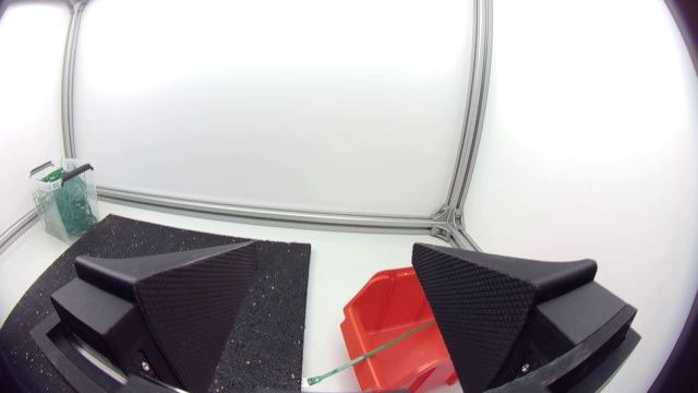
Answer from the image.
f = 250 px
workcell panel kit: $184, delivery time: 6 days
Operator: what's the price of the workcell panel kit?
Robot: $184
Operator: Tell me by how much point 472,213 is farther from the camera than the mat @ 164,236. (Unit: m) No need to be exact.
Robot: About 0.10 metres.
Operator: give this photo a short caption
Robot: gripper over a red bin and dark mat
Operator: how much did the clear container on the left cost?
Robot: can't tell from the photo
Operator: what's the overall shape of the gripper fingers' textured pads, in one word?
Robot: triangular
